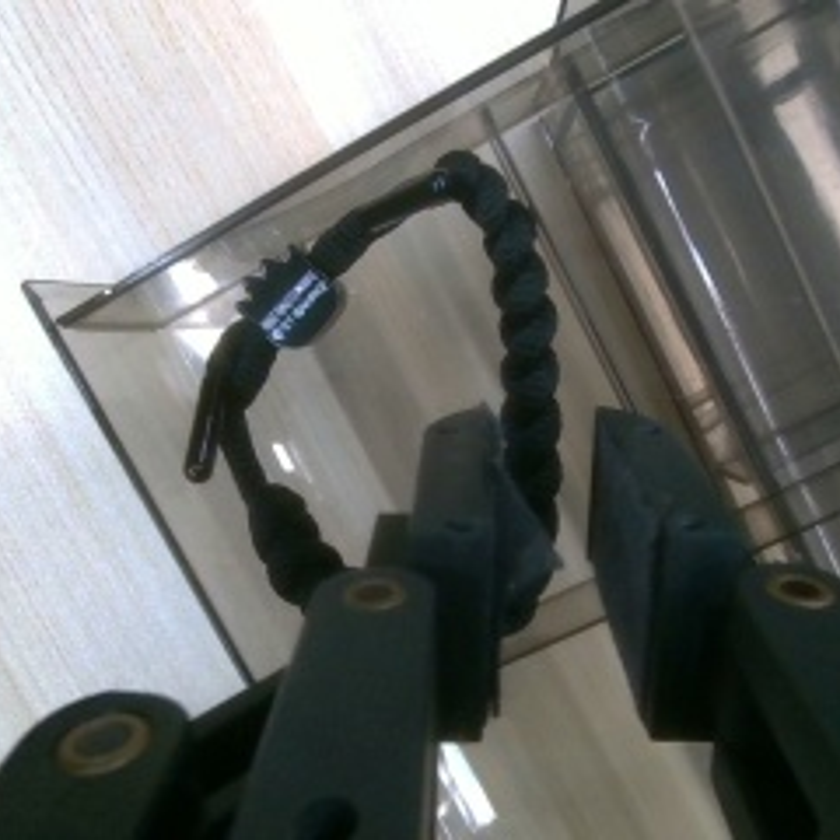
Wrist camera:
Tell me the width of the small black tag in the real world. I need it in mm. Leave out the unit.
10
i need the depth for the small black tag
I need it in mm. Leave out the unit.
95
